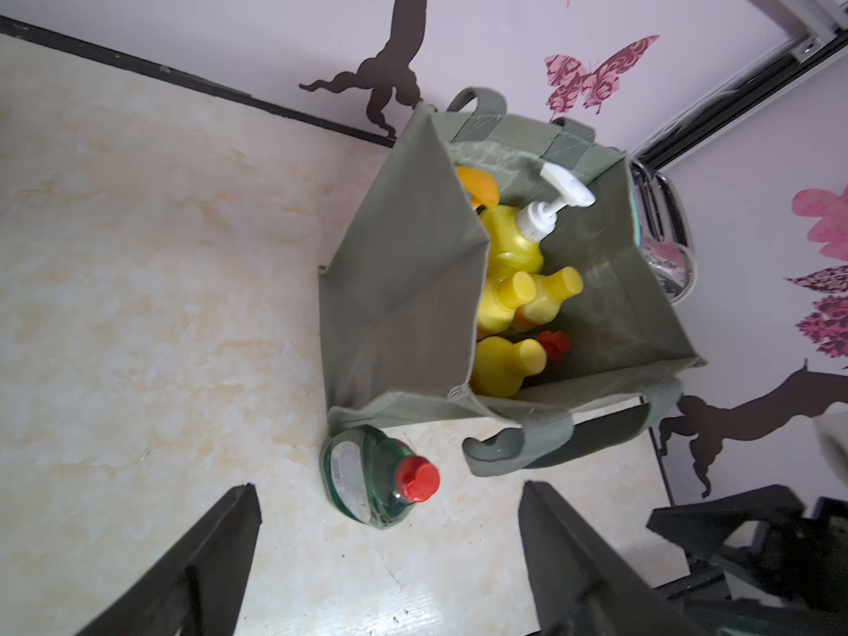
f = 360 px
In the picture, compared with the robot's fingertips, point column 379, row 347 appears higher.
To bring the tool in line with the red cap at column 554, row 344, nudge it right.
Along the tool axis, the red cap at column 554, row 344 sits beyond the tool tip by 24 cm.
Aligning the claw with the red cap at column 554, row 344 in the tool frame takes 17 cm right and 11 cm down.
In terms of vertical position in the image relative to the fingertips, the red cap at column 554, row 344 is further up.
